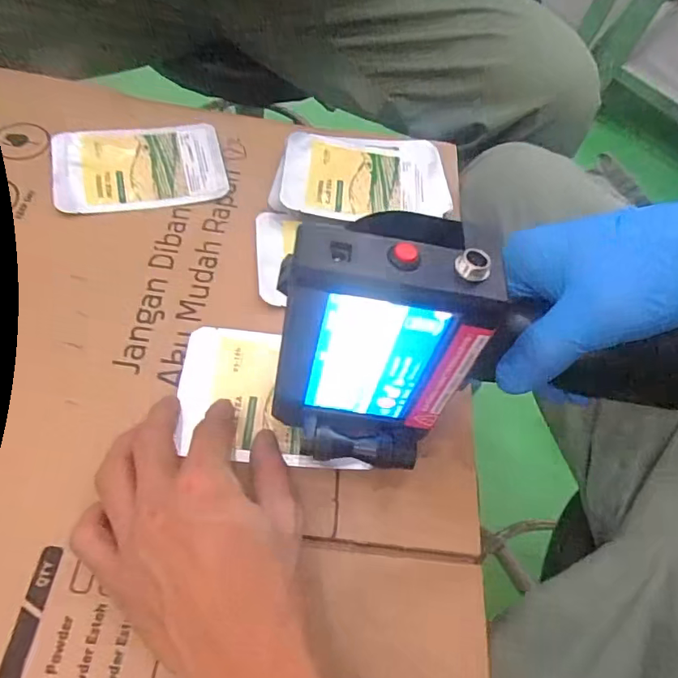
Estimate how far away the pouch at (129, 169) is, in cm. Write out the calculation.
Edge pixels: (51, 175), (224, 164)
Actual size ≈ 14.1 cm
Size in the image = √((224 - 51)² + (175 - 164)²) = 173 px
Focal length ≈ 520 px
Depth = focal length · actual size / size in the image = 520 · 14.1 / 173 = 42.4 cm
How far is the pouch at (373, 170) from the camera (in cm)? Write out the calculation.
Edge pixels: (273, 181), (451, 193)
Actual size ≈ 14.7 cm
Size in the image = √((451 - 273)² + (193 - 181)²) = 178 px
Depth = focal length · actual size / size in the image = 520 · 14.7 / 178 = 42.9 cm
